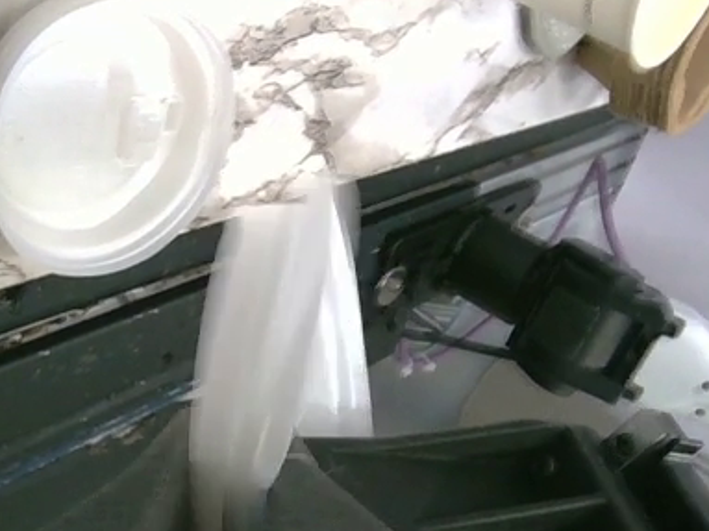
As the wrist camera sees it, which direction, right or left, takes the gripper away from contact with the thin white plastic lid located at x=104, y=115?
right
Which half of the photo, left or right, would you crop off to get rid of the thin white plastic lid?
left
